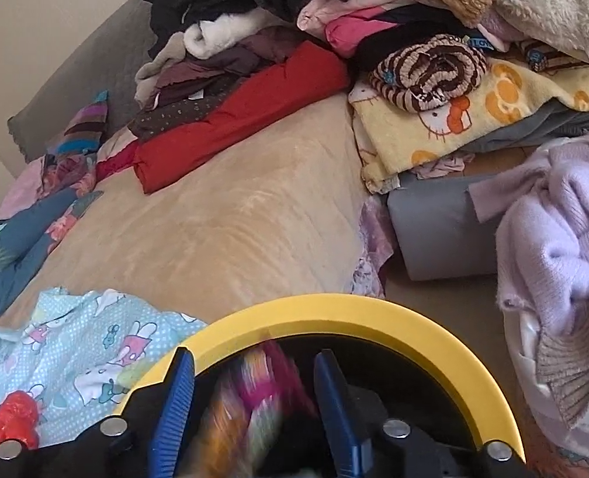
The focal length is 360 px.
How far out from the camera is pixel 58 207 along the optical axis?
99.2 centimetres

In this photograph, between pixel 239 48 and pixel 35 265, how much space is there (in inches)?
31.90

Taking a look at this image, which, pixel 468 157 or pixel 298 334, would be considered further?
pixel 468 157

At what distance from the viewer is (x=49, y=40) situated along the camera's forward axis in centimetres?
149.4

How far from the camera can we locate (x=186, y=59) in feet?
2.542

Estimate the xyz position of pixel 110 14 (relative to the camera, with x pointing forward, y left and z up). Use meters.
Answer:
(1.370, 0.875, 1.169)

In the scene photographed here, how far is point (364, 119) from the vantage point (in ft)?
2.139

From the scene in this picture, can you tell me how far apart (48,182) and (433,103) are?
4.806 feet

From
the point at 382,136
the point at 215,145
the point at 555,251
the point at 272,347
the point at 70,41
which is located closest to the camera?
the point at 272,347

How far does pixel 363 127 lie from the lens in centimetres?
68.7

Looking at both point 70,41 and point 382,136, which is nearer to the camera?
point 382,136

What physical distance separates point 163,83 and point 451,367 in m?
0.824

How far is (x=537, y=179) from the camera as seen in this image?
425 mm

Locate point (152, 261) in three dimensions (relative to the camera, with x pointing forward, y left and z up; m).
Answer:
(0.479, 0.201, -0.030)

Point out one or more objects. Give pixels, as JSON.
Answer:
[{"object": "colorful wrapper", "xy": [250, 413]}]

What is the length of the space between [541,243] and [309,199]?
0.341 metres

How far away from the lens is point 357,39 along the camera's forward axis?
0.607 metres

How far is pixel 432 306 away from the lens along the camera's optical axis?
2.238ft
